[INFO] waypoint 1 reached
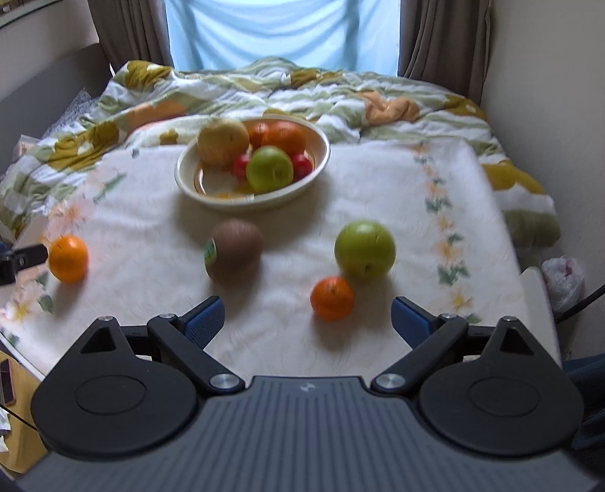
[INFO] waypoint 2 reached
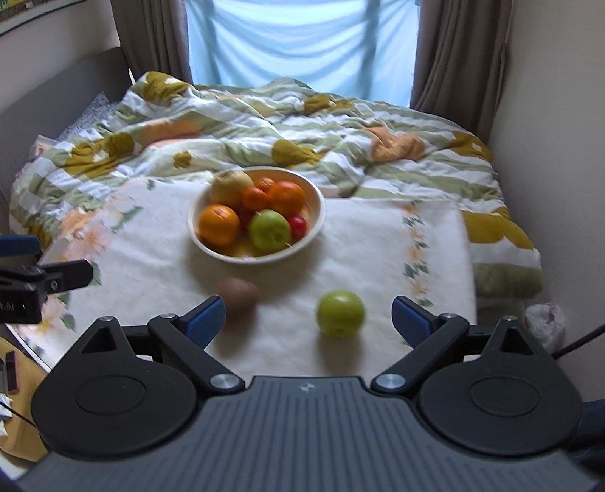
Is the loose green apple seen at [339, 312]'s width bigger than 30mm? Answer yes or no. Yes.
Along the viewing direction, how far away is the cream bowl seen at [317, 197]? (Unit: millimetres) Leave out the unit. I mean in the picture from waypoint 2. 406
